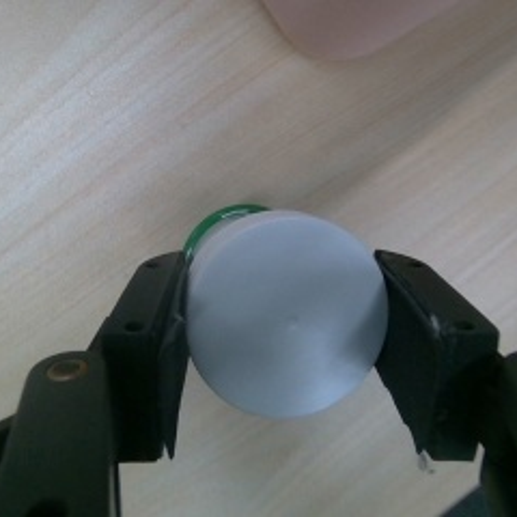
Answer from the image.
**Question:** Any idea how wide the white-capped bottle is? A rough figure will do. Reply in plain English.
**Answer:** About 37 millimetres.

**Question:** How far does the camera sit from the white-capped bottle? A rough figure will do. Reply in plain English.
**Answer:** The depth is 80 millimetres.

